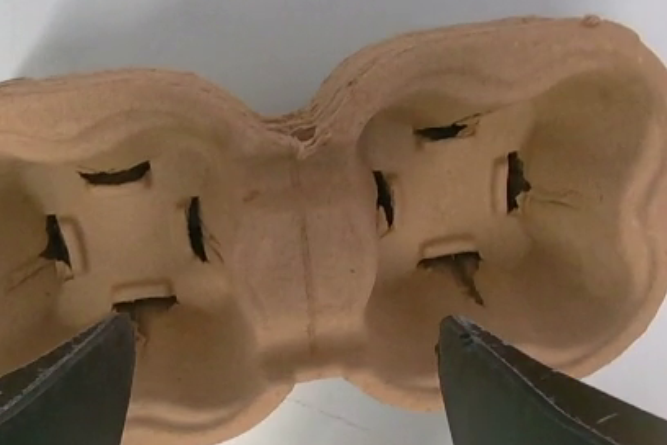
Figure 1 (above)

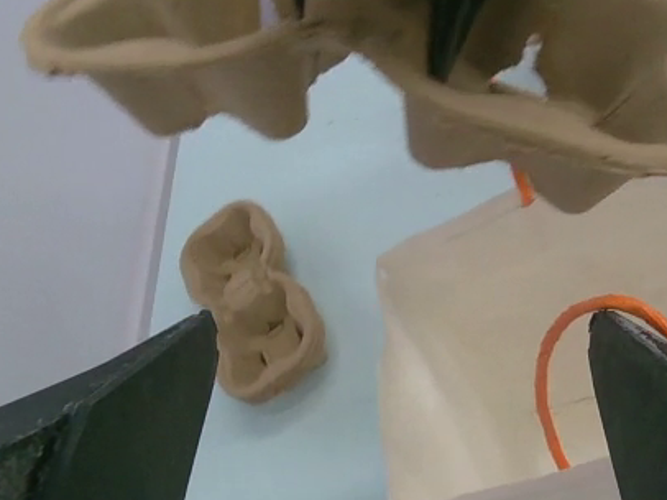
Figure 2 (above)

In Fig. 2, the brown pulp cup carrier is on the left.
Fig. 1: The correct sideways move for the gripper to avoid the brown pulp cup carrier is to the left.
